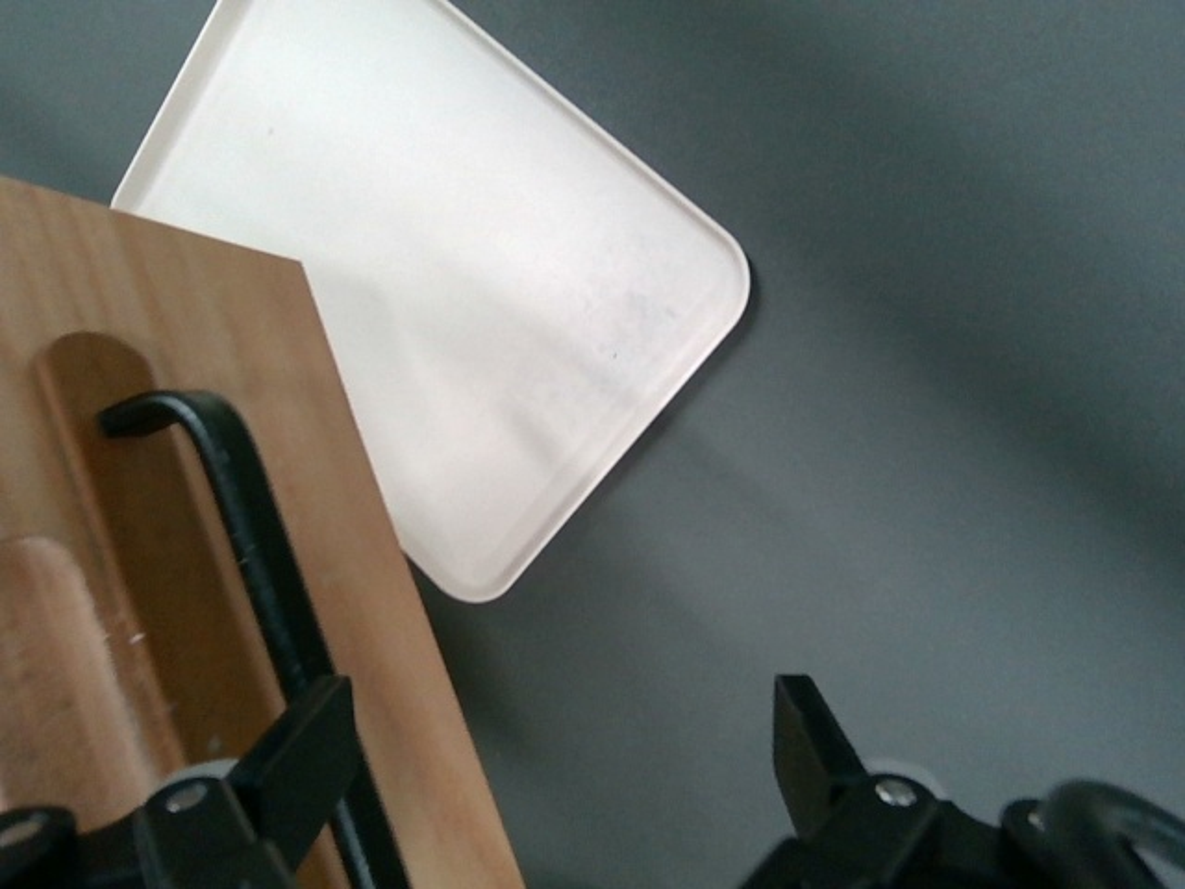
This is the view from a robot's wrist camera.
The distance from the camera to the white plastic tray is 41.9 cm.
